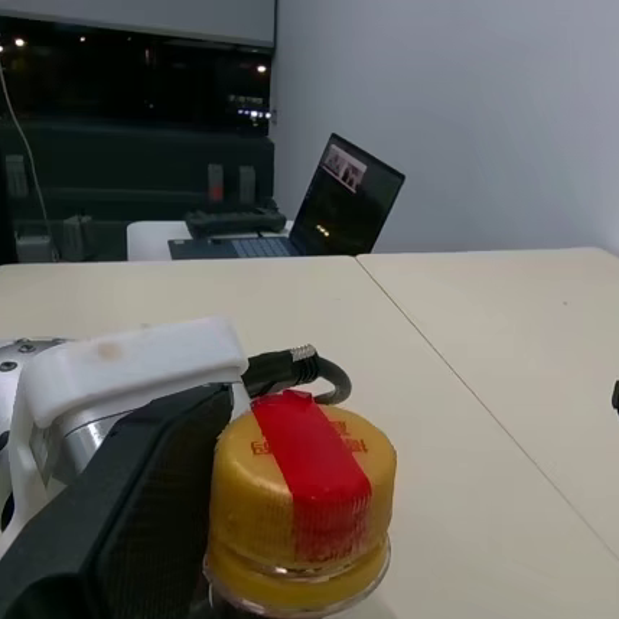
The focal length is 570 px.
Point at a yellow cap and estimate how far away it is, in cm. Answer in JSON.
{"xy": [303, 479], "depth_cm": 7.9}
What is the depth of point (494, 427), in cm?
42.6
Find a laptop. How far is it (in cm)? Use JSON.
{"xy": [354, 188], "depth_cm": 91.8}
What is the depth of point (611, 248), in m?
0.815
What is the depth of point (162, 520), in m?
0.069
